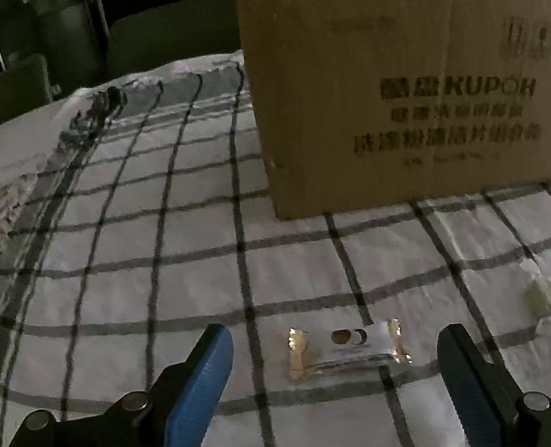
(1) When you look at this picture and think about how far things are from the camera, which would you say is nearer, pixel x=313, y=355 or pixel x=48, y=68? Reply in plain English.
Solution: It looks like pixel x=313, y=355 is nearer.
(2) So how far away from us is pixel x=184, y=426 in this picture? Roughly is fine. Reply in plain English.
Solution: Looks like 0.08 metres.
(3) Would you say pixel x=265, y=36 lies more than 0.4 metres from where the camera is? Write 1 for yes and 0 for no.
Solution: 0
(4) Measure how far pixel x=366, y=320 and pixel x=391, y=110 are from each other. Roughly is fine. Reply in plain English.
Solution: Roughly 0.11 metres in a straight line.
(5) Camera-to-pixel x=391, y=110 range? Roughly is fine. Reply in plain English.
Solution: I'd estimate 0.19 metres.
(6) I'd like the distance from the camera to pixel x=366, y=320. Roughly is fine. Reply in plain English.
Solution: Maybe 0.18 metres.
